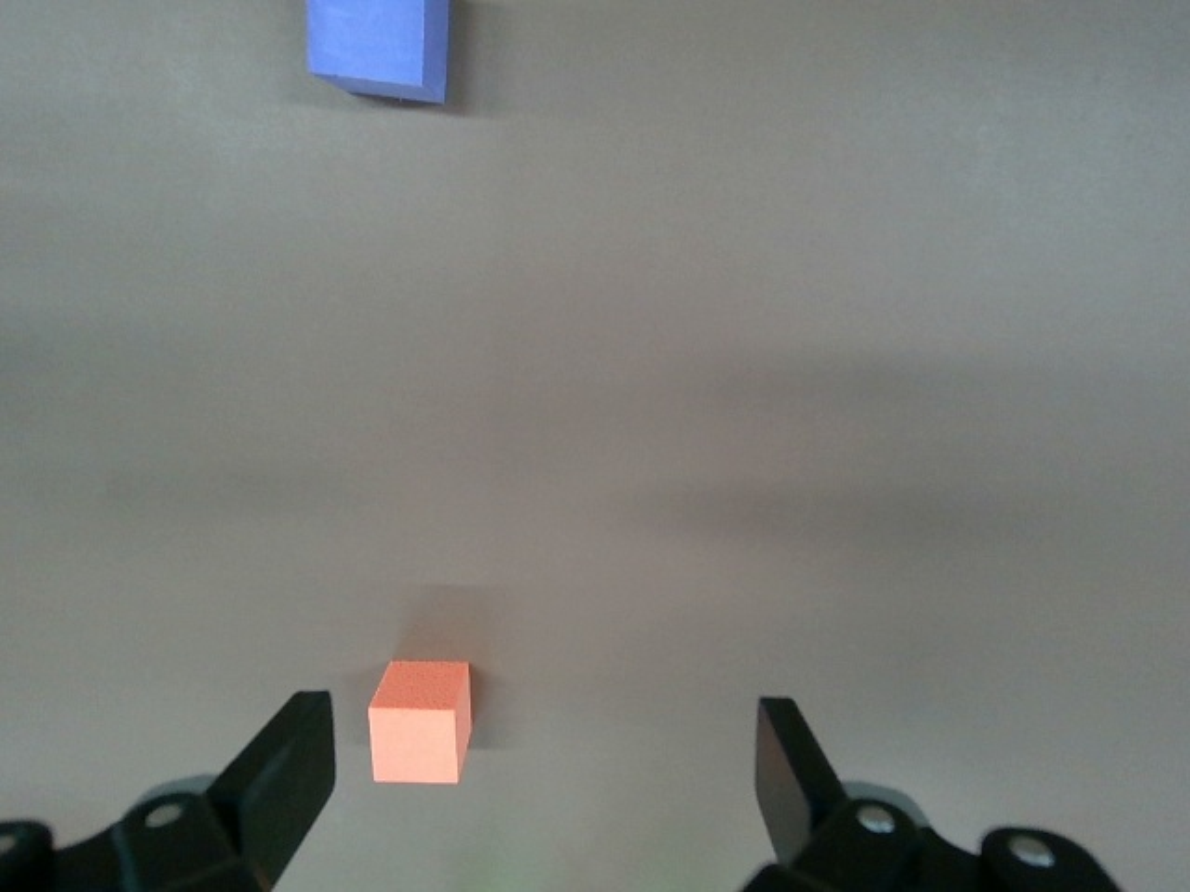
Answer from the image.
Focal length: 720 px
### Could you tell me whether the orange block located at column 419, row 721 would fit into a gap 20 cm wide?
yep

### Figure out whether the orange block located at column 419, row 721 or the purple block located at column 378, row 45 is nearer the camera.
The purple block, it seems.

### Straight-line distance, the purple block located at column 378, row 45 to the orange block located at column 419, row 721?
Best guess: 16.5 in.

